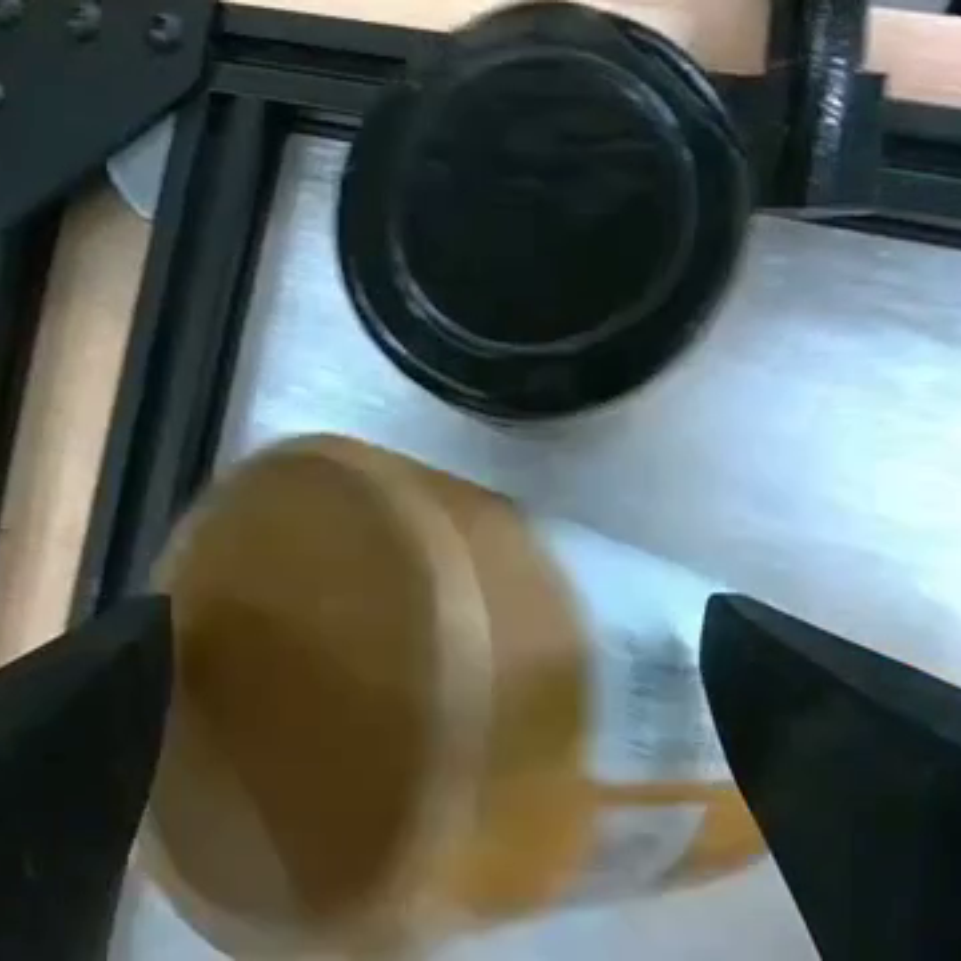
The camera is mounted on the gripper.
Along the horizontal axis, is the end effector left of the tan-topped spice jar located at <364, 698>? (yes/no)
No

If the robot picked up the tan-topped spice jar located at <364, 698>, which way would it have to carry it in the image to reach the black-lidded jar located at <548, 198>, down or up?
up

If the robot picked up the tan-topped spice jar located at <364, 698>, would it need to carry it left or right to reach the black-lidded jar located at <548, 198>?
right

